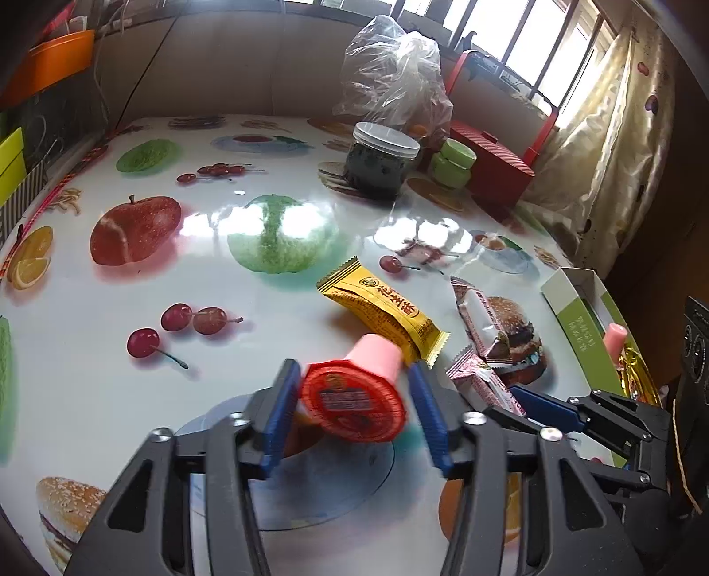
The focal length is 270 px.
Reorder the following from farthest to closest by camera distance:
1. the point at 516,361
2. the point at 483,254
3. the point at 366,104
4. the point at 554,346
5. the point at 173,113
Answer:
the point at 173,113
the point at 366,104
the point at 483,254
the point at 554,346
the point at 516,361

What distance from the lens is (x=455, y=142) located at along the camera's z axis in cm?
31.4

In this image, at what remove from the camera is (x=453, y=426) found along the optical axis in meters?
0.071

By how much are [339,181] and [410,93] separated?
16.6 cm

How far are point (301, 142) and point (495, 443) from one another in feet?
1.193

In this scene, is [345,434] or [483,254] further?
[483,254]

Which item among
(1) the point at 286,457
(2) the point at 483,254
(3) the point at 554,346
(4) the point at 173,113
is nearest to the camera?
(1) the point at 286,457

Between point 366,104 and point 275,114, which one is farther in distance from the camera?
point 275,114

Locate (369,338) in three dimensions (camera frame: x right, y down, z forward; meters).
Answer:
(0.008, 0.019, 0.127)

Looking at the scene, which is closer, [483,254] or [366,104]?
[483,254]

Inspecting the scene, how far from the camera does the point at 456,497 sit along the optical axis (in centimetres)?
10.8

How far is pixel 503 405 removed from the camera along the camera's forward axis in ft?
0.428

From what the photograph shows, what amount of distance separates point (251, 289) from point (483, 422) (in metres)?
0.138

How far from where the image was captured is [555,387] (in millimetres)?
175

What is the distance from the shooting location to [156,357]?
11.2 cm

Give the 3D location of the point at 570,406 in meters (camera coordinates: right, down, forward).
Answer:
(0.129, 0.065, 0.113)

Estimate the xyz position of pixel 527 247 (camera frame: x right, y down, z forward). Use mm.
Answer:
(243, -69, 316)

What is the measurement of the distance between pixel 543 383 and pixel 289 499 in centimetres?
20.0

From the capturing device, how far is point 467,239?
10.50 inches

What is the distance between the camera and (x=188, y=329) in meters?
0.127

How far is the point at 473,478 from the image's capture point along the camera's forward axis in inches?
2.01

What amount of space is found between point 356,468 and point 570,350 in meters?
0.245

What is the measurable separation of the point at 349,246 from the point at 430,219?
0.114 metres
